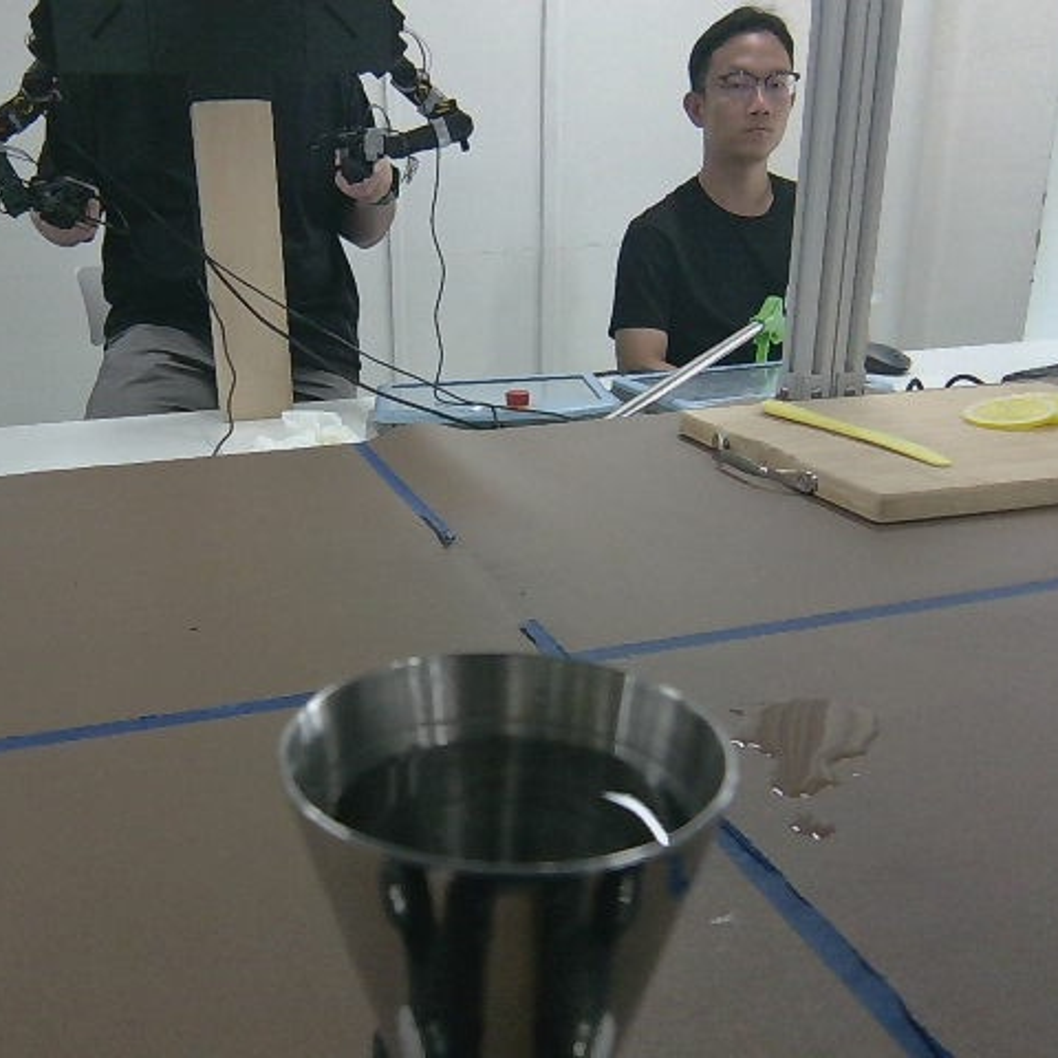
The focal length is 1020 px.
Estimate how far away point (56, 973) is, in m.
0.262
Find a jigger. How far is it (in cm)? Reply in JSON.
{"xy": [512, 810], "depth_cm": 19.2}
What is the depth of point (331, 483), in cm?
68.9
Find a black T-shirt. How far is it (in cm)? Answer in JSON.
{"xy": [699, 265], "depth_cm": 190.2}
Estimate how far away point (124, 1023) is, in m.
0.245
